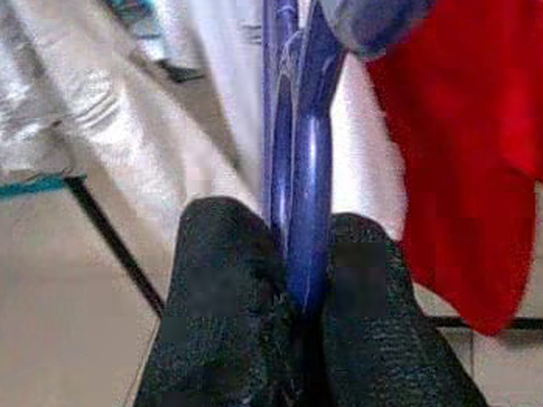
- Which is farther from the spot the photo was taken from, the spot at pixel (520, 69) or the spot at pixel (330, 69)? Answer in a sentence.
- Between the spot at pixel (330, 69) and the spot at pixel (520, 69), the one that lies farther from the camera is the spot at pixel (520, 69).
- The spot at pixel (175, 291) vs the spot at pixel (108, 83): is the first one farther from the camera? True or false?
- False.
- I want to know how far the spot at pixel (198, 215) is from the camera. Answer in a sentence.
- The camera is separated from the spot at pixel (198, 215) by 86 mm.
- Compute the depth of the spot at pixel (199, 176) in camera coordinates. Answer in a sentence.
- The distance between the lens and the spot at pixel (199, 176) is 617 mm.
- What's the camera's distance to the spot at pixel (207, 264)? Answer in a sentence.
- In camera coordinates, the spot at pixel (207, 264) has a depth of 74 mm.
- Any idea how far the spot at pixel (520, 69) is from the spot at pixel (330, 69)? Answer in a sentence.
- The estimated distance from the spot at pixel (330, 69) to the spot at pixel (520, 69) is 422 mm.
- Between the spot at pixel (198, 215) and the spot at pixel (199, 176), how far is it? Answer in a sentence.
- The Euclidean distance from the spot at pixel (199, 176) to the spot at pixel (198, 215) measures 536 mm.
